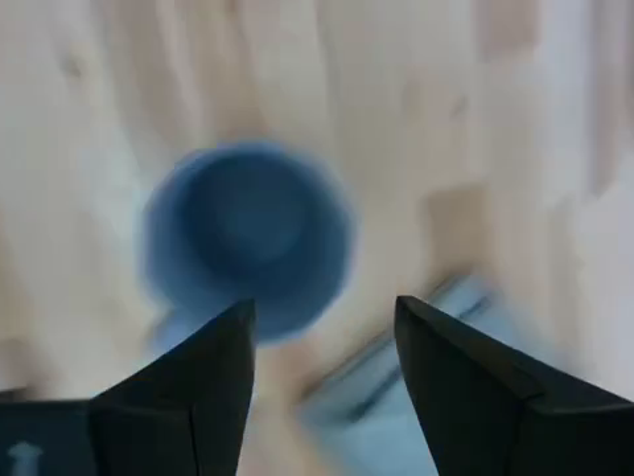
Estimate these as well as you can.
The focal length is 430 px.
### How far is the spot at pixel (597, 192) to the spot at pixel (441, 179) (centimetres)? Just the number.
11.2

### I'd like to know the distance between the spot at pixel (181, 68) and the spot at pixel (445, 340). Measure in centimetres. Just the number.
22.4

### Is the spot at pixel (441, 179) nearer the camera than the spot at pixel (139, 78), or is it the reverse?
spot at pixel (139, 78)

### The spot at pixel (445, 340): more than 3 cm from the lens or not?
Yes

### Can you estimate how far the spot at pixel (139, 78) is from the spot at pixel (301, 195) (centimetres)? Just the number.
11.5

